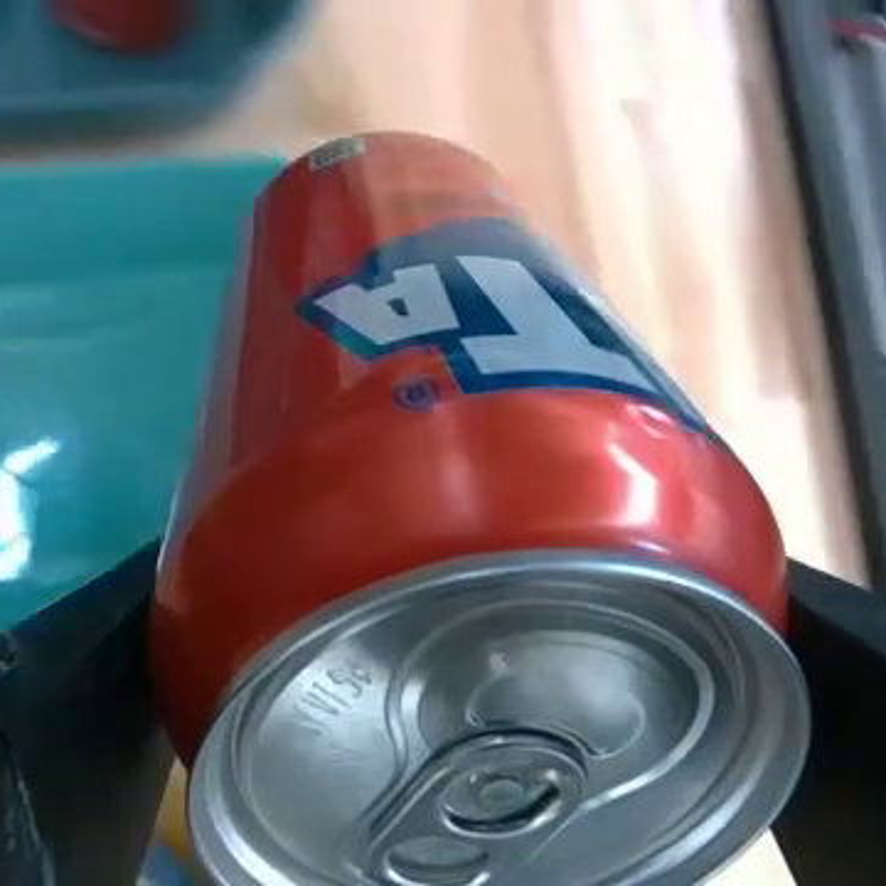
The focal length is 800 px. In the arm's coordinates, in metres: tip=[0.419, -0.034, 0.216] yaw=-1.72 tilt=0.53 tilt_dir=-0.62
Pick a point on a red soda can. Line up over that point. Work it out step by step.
Red soda can: pixel (451, 614)
Where the gripper would land: (471, 578)
Gap right in the picture ≈ -0.017 m
Gap up in the picture ≈ 0.000 m
Picture right, in the arm's axes = (cos(yaw), sin(yaw)) = (cos(-1.72), sin(-1.72)) = (-0.149, -0.989)
Picture up, in the arm's axes = (-sin(yaw), cos(yaw)) = (0.989, -0.149)
Move = gap right × picture right + gap up × picture up = -0.017 × (-0.149, -0.989) + 0.000 × (0.989, -0.149) = (0.003, 0.017) m
Target = tip + move = (0.419, -0.034) + (0.003, 0.017) = (0.422, -0.017) m
Length of the move = √(0.003² + 0.017²) = 0.017 m
Lined up before the move (within 0.02 m)? 0.017 < 0.02, so yes
